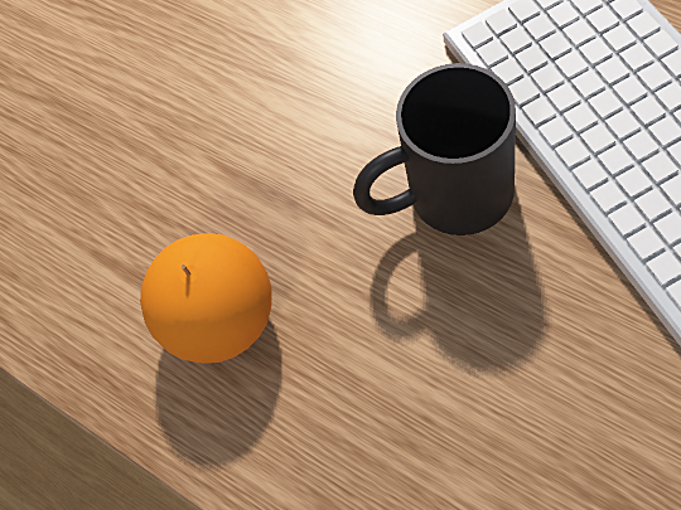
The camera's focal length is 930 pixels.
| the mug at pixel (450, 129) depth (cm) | 59.9 |
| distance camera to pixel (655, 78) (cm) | 60.1 |
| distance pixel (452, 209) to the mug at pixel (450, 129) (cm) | 6.4 |
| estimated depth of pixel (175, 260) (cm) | 53.8 |
